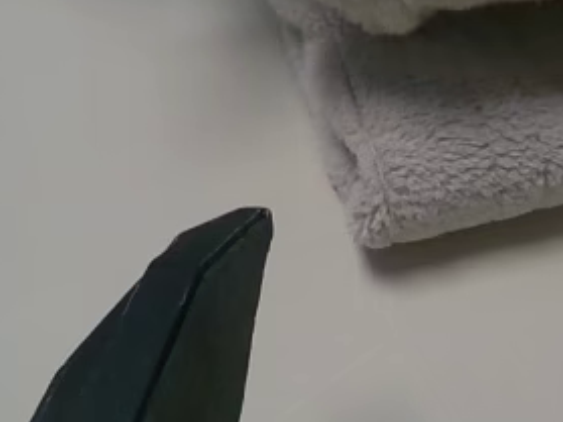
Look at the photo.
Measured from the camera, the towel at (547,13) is 203 mm away.
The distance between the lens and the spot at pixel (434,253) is 202 mm.
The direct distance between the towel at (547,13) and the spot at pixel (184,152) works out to 107 mm.
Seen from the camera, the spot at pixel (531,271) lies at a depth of 198 mm.
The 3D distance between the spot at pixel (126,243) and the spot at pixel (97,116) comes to 47 mm.
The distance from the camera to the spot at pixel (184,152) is 227 mm.
